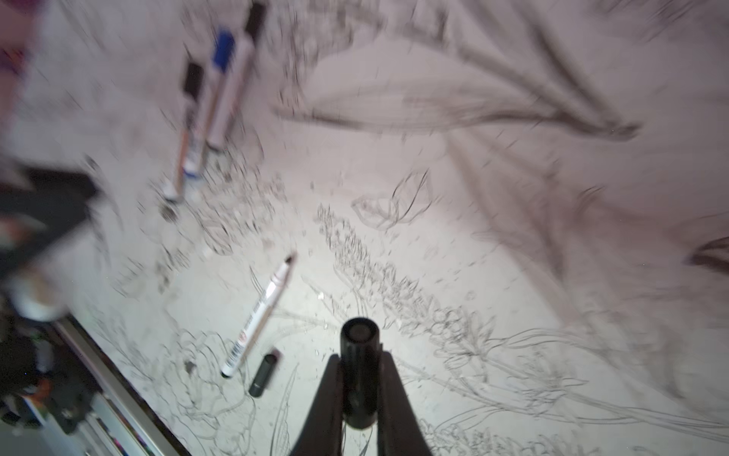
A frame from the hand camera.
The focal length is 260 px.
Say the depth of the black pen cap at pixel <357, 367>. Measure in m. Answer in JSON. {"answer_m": 0.081}
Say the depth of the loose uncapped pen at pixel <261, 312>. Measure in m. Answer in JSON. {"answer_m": 0.226}
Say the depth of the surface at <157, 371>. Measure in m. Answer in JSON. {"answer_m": 0.281}
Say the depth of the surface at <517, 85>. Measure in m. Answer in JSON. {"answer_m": 0.183}
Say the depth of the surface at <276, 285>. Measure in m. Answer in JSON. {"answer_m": 0.236}
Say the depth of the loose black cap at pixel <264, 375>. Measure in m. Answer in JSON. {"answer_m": 0.230}
